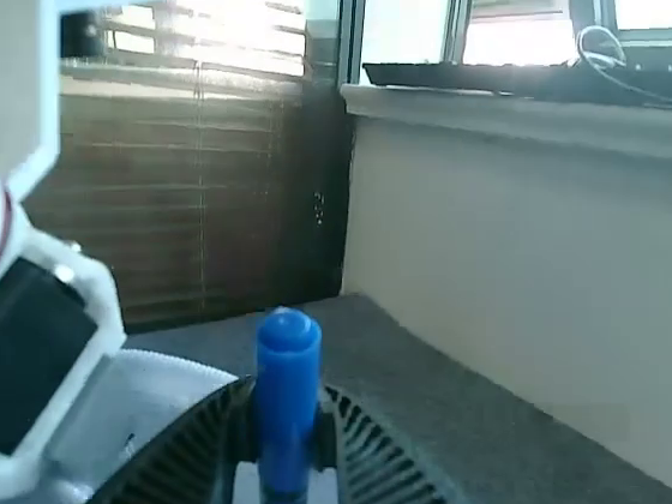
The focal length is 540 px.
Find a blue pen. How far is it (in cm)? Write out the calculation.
Location: (288, 342)
Edges: (257, 432), (311, 435)
Span in pixels = sqrt((311 - 257)**2 + (435 - 432)**2) = 54 px
Physical span ~ 1.1 cm
Depth = focal length * physical span / span in pixels = 540 * 1.1 / 54 = 11.0 cm
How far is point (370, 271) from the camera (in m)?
0.663
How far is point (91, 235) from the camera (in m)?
0.544
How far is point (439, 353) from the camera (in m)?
0.563
